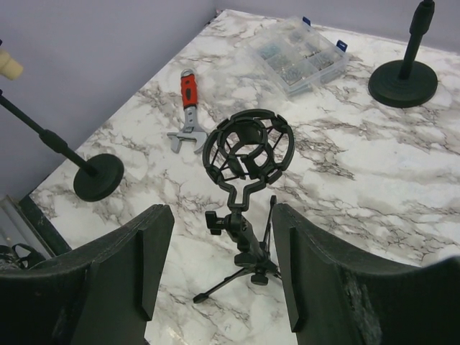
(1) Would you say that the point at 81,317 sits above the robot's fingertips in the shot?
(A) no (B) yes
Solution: (A)
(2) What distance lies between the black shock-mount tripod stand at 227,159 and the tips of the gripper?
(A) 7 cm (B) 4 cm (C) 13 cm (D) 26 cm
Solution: (C)
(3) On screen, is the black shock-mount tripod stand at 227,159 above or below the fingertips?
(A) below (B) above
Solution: (B)
